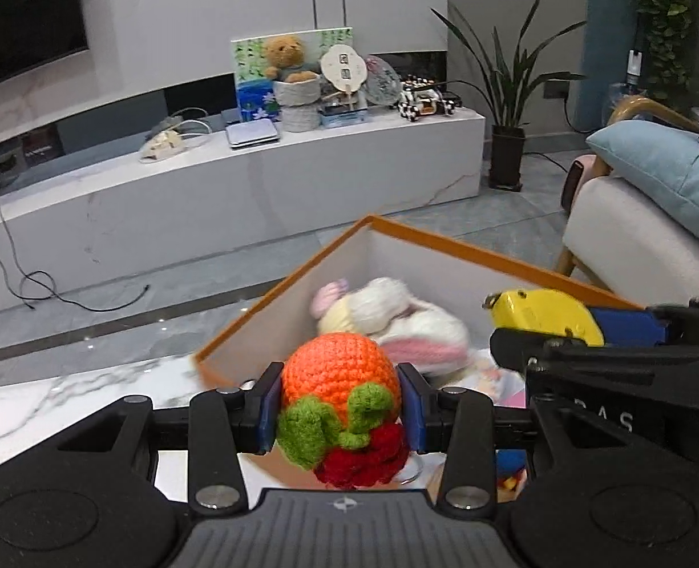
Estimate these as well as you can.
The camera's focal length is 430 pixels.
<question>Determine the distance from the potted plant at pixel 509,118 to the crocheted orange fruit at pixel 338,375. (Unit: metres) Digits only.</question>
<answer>1.549</answer>
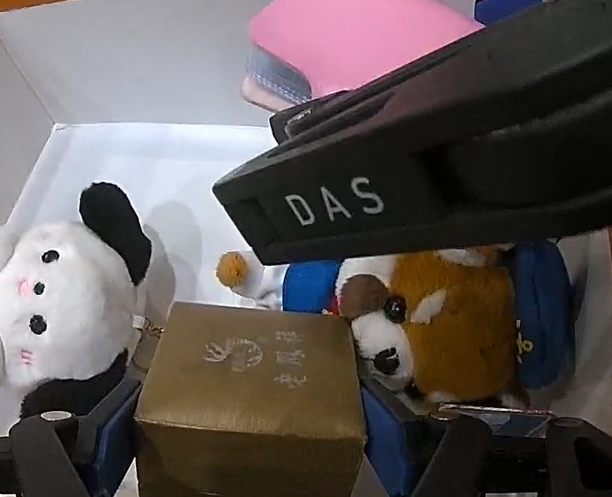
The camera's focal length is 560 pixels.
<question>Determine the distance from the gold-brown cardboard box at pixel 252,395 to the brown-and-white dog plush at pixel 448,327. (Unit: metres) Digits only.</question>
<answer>0.063</answer>
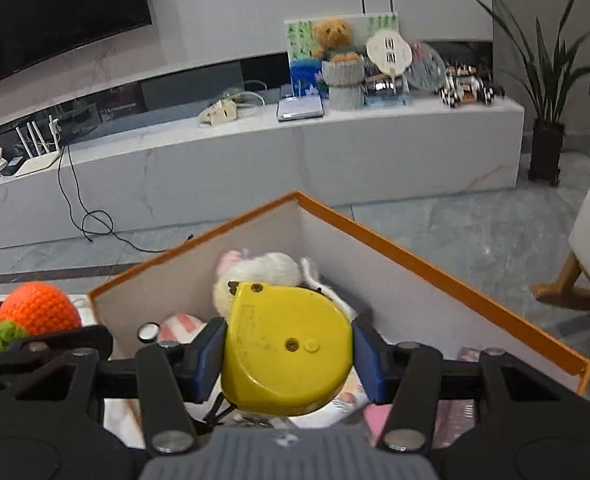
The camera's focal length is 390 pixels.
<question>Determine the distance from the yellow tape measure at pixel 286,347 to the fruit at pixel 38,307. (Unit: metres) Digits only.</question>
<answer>0.101</answer>
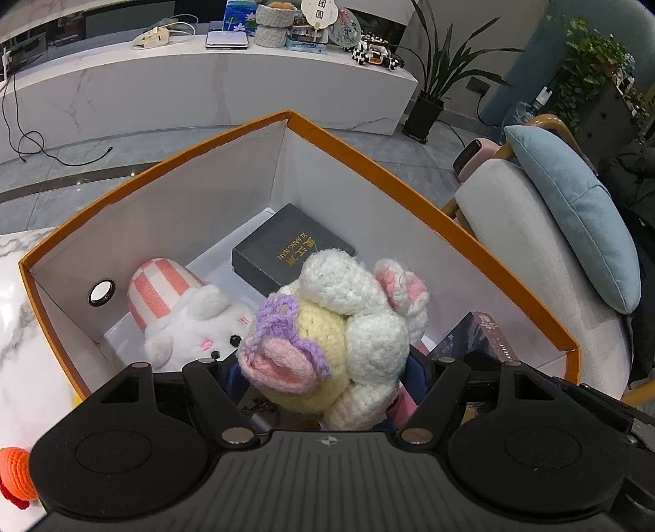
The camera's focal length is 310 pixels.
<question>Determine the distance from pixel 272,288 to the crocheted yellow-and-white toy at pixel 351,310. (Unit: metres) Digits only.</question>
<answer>0.123</answer>
